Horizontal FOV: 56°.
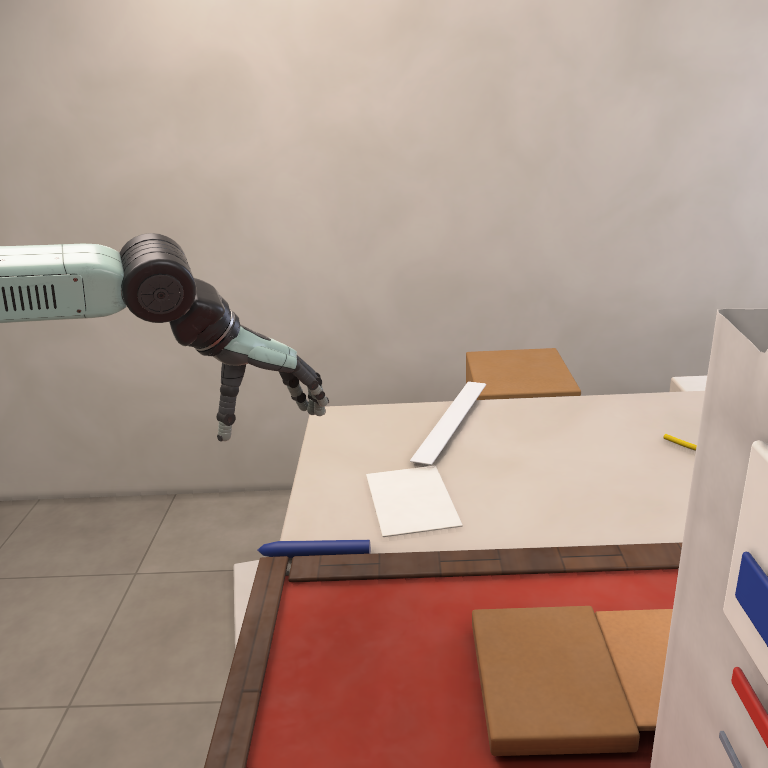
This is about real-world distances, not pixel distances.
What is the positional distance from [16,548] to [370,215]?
1570 millimetres

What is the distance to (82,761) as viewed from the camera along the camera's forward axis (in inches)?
63.03

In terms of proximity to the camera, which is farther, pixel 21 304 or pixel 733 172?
pixel 733 172

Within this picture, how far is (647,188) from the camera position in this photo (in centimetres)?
216.9

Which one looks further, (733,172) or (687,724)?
(733,172)

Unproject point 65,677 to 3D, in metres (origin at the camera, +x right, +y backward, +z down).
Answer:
(-0.807, -1.831, 0.744)

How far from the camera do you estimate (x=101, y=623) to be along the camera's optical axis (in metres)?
2.007

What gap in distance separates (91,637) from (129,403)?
2.651 feet

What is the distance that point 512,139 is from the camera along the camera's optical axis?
6.943 feet

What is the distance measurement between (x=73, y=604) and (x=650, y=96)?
7.251ft

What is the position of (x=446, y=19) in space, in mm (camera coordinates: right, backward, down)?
(172, -1992, -1005)

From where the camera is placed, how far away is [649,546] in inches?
37.99

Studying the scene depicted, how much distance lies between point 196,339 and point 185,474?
191.3 cm

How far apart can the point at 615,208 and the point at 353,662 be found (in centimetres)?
177.9

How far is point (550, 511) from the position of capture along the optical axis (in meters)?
1.086

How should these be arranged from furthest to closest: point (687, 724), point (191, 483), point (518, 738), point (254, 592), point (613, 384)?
point (191, 483)
point (613, 384)
point (254, 592)
point (518, 738)
point (687, 724)

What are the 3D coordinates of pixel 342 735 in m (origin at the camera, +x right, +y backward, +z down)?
(-0.042, -0.725, 0.353)

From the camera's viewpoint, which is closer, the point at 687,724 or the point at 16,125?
the point at 687,724

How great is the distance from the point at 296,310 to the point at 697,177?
4.224 feet

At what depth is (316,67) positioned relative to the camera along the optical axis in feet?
6.704

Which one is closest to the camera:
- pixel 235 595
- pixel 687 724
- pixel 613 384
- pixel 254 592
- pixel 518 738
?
pixel 687 724

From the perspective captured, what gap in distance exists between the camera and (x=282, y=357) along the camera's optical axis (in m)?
0.831

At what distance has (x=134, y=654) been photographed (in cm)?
189.2
